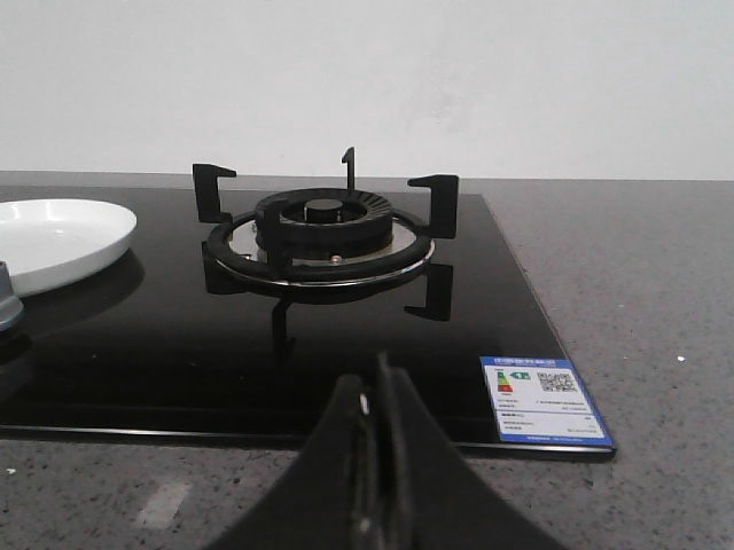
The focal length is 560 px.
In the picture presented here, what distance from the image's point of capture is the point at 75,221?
0.487 metres

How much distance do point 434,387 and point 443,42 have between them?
49.4 centimetres

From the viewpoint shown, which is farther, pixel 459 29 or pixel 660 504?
pixel 459 29

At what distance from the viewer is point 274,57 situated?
0.667 meters

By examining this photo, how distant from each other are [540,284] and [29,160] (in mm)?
655

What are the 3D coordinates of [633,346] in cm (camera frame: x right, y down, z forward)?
(15.4, 4.8, 32.4)

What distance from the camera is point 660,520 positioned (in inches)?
8.15

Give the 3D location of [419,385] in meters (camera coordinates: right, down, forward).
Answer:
(0.027, 0.061, 0.276)

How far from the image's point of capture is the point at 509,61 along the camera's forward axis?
0.658m

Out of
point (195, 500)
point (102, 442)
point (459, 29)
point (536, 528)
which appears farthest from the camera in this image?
point (459, 29)

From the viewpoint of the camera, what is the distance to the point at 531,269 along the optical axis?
1.412 ft

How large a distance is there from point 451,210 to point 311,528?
1.245 feet

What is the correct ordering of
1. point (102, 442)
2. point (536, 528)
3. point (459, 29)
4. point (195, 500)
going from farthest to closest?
point (459, 29) → point (102, 442) → point (195, 500) → point (536, 528)

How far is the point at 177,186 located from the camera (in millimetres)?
666

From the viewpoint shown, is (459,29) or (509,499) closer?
(509,499)

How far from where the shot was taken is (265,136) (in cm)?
70.5

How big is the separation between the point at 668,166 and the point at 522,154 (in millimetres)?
180

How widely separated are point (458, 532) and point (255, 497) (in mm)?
175

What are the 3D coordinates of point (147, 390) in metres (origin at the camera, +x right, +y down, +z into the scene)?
(-0.104, 0.062, 0.273)

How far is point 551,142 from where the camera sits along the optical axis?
27.43 inches

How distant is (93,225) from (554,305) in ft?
1.224

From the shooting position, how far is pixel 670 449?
24.3 centimetres

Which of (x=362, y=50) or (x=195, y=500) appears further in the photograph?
(x=362, y=50)
